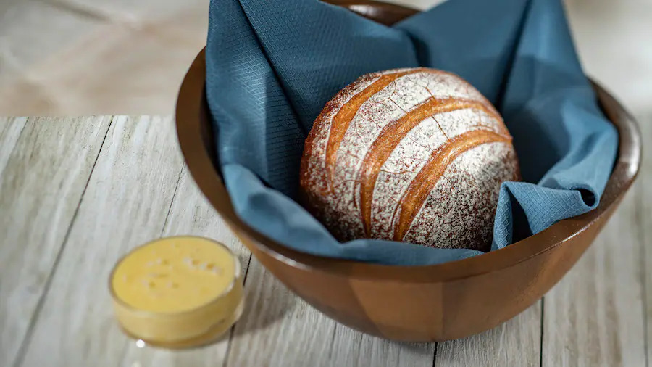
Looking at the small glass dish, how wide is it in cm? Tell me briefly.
Looks like 7.1cm.
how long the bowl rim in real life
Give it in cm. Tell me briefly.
22.0cm, roughly.
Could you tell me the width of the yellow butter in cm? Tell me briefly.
Close to 7.1cm.
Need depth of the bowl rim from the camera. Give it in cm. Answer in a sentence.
It's 55.9cm away.
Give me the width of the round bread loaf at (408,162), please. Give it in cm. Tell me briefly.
12.5cm wide.
